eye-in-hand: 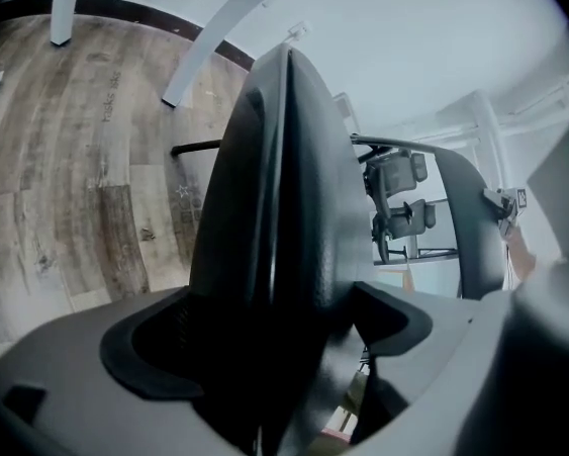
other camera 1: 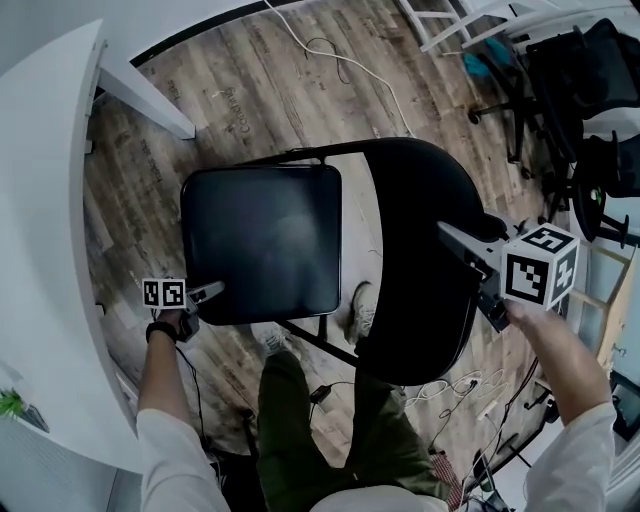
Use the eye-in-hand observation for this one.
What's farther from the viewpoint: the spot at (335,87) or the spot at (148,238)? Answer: The spot at (335,87).
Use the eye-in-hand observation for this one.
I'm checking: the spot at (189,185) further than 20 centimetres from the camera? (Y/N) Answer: Y.
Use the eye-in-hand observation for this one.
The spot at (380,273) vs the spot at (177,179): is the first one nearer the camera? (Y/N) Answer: N.
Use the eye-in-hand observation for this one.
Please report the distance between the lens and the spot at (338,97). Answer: Approx. 99.3 centimetres.
